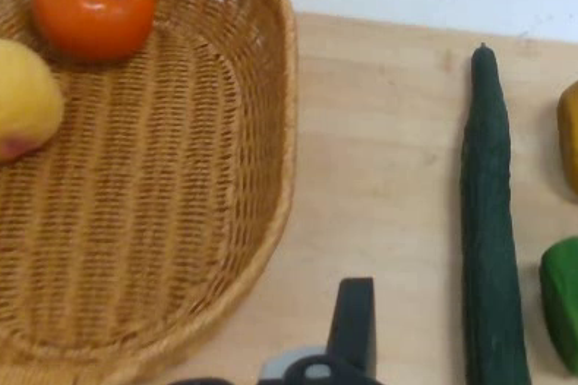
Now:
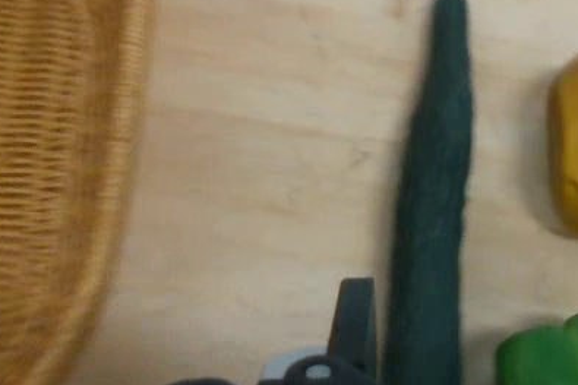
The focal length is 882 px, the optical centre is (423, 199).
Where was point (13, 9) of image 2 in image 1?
[184, 71]
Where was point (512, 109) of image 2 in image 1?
[533, 125]
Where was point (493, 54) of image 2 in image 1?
[516, 92]
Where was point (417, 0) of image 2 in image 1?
[460, 60]
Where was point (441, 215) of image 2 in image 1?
[494, 182]
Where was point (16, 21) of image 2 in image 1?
[187, 78]
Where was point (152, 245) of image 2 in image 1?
[293, 217]
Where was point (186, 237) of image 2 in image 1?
[316, 212]
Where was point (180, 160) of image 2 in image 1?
[307, 164]
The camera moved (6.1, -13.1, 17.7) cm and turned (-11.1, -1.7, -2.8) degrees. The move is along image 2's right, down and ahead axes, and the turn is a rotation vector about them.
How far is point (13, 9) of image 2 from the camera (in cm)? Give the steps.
Same point in image 1: (184, 71)
Lens distortion: small
Corrected for the turn = (184, 71) rotated by (11.1, 1.7, 2.8) degrees = (212, -121)
Parallax in x = 212 - 13 = 199 px
Pixels from centre = 212 - 423 = -211 px
Depth = (focal length * move right - pixels from centre * move ahead) / parallax = (882 * 6.1 - (-211) * 17.7) / 199 = (5380.2 - (-3734.7)) / 199 = 9114.9 / 199 = 45.8 cm
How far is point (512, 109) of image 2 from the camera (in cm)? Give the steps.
Same point in image 1: (533, 125)
Lens distortion: small
Corrected for the turn = (533, 125) rotated by (11.1, 1.7, 2.8) degrees = (572, -46)
Parallax in y = -46 - 109 = -155 px
Pixels from centre = -46 - 199 = -245 px
Depth = (focal length * move down - pixels from centre * move ahead) / parallax = (882 * (-13.1) - (-245) * 17.7) / (-155) = (-11554.2 - (-4336.5)) / (-155) = -7217.7 / (-155) = 46.6 cm
